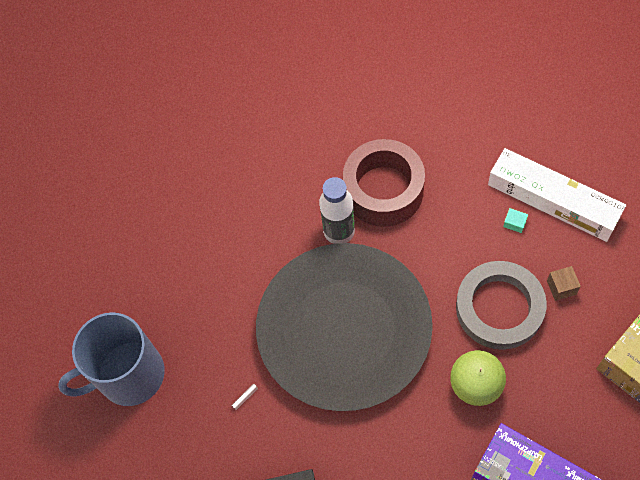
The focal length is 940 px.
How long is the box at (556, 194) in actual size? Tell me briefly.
The length of the box at (556, 194) is about 0.18 meters.
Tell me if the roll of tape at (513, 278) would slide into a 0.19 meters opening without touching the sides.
Yes.
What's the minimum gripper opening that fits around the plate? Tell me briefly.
In reality, the plate is 0.23 meters wide.
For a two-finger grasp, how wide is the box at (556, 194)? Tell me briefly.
From the image, the width of the box at (556, 194) is estimated at 0.05 meters.
